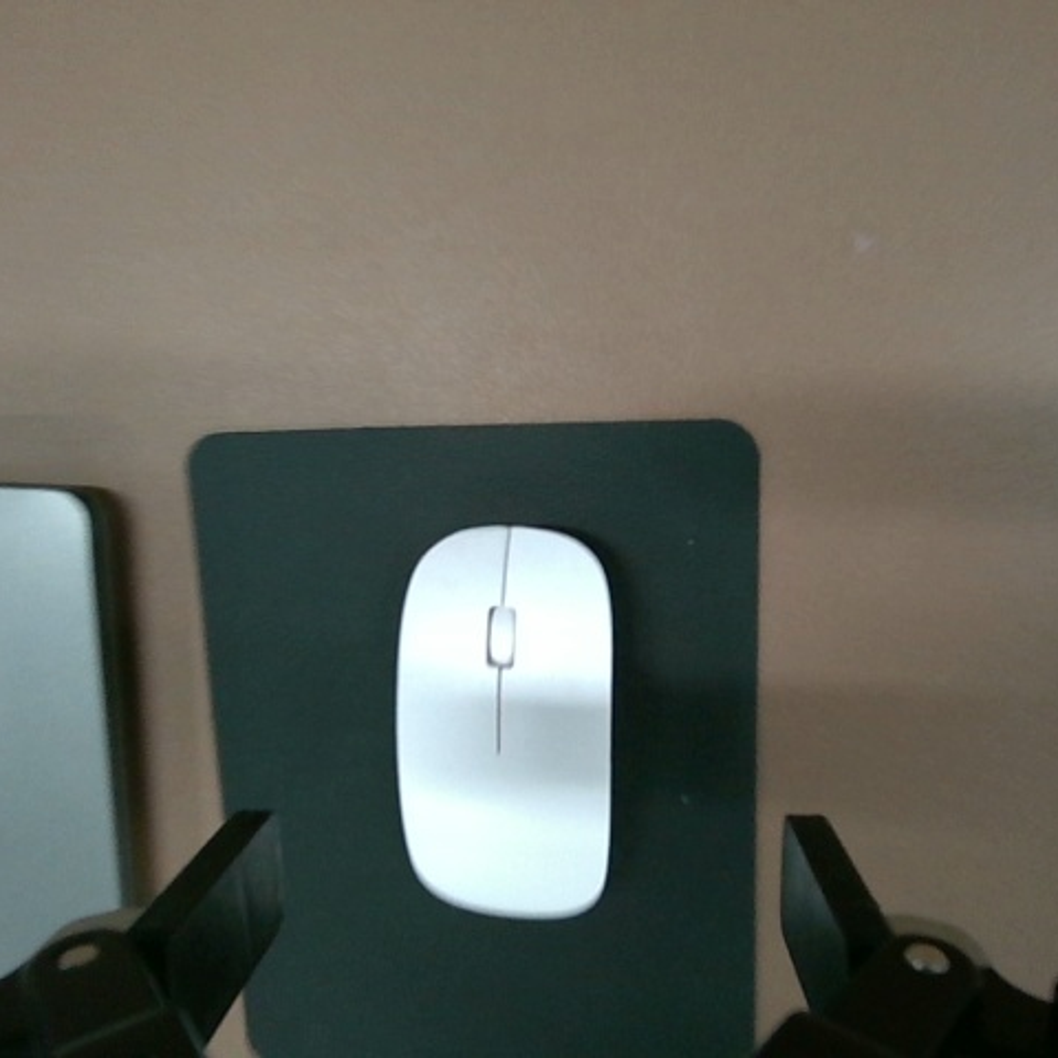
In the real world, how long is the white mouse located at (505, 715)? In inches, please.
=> 4.4 inches
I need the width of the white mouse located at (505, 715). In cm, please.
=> 5.7 centimetres
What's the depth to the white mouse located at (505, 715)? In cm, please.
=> 22.2 centimetres
